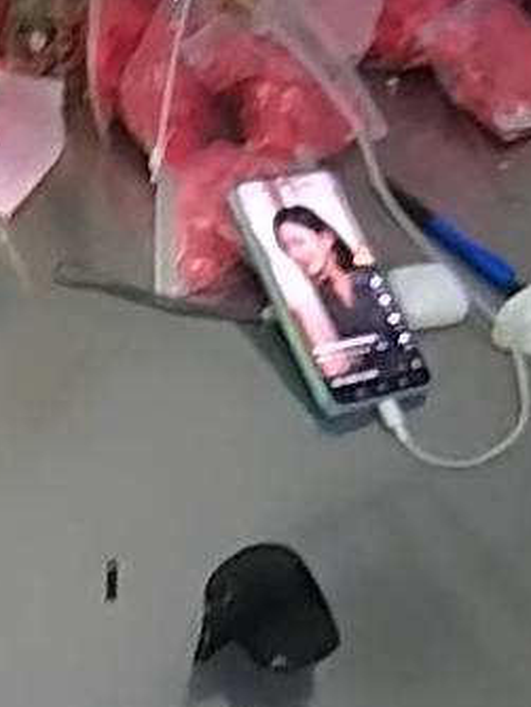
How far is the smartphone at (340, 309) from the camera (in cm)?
71.8
